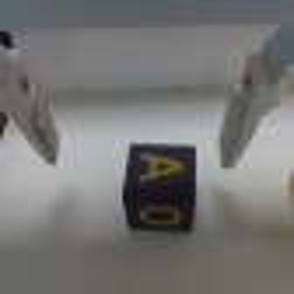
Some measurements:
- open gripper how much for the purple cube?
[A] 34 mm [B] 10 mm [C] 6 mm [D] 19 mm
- A
